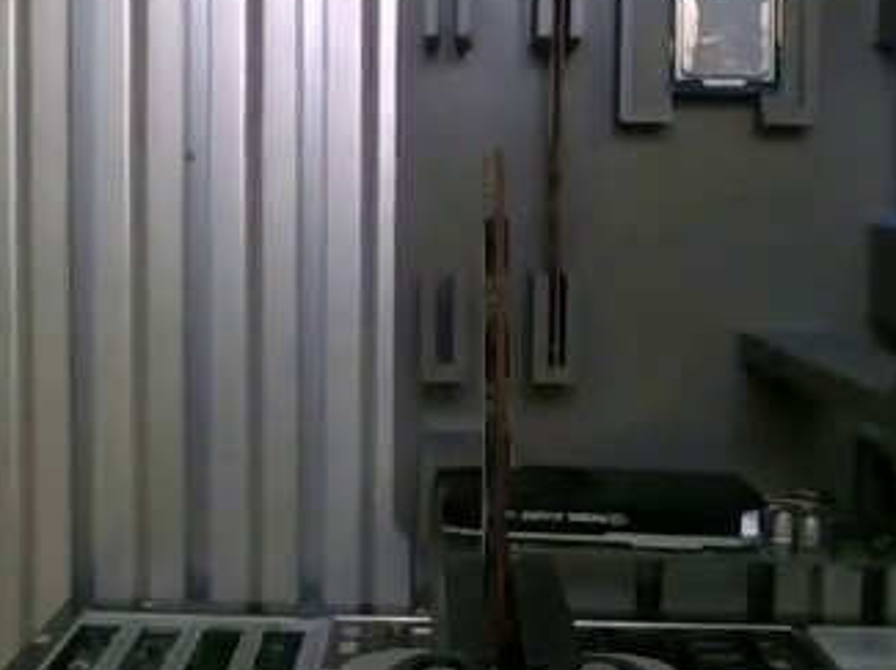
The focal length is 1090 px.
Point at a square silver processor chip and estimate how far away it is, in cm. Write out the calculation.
Position in the image: (726, 17)
Edges: (674, 37), (778, 37)
Span in pixels = 778 − 674 = 104 px
Physical span ≈ 3.4 cm
Distance from the camera = focal length × physical span / span in pixels = 1090 × 3.4 / 104 = 35.6 cm
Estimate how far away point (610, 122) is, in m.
0.363
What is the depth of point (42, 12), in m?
0.370
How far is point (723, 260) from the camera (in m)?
0.366
